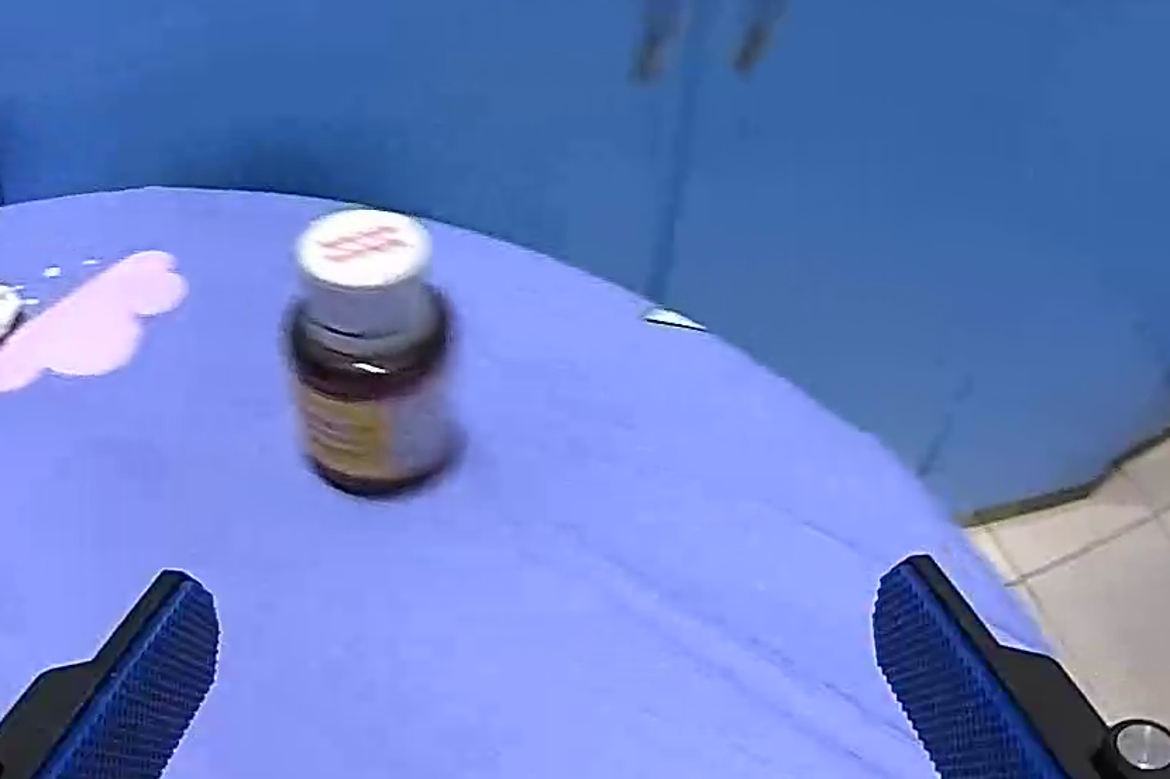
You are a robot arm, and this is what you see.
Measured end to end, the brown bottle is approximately 7.5 cm.
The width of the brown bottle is 4.1 cm.
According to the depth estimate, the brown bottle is 20.4 cm from the camera.
